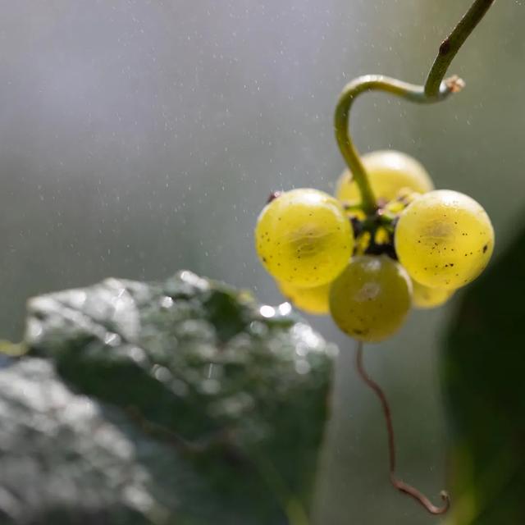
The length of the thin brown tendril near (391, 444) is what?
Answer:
Lengthwise, the thin brown tendril near (391, 444) comes in at around 0.028 m.
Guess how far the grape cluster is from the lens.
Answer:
As far as I can tell, the grape cluster is 0.195 m from the camera.
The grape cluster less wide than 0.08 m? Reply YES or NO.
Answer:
YES
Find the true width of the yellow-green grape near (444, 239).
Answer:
A gripper closing on the yellow-green grape near (444, 239) needs an opening of about 0.015 m.
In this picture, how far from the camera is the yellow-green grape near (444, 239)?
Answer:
The yellow-green grape near (444, 239) appears at a camera distance of 0.183 m.
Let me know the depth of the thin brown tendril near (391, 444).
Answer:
The camera sees the thin brown tendril near (391, 444) at a depth of 0.196 m.
